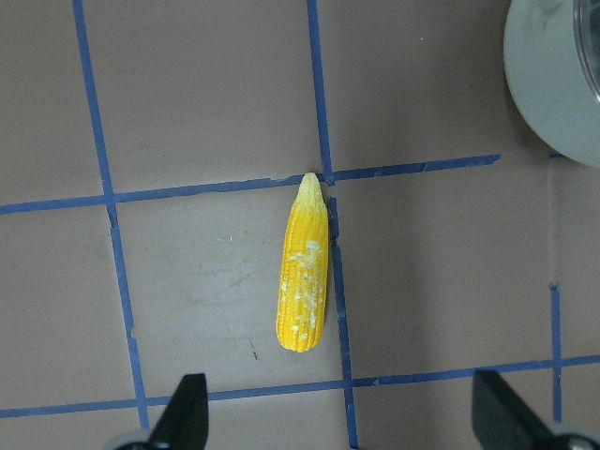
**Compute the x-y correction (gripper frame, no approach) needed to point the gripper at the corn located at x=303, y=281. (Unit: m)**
Move the gripper 0.012 m to the left and 0.029 m down.

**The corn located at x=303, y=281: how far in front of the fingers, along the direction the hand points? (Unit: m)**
Something like 0.280 m.

